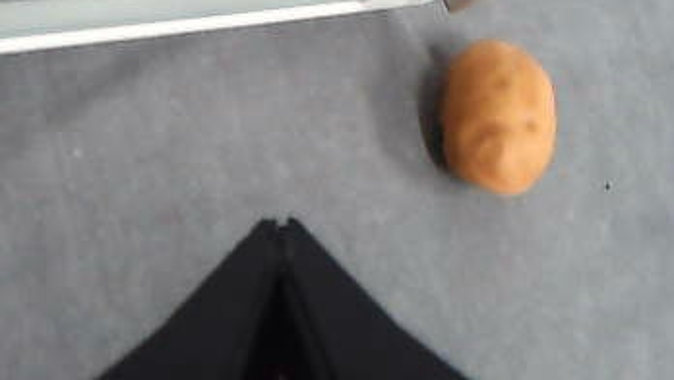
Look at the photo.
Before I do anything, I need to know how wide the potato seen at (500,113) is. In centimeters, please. 6.3
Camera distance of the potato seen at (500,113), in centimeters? 46.5
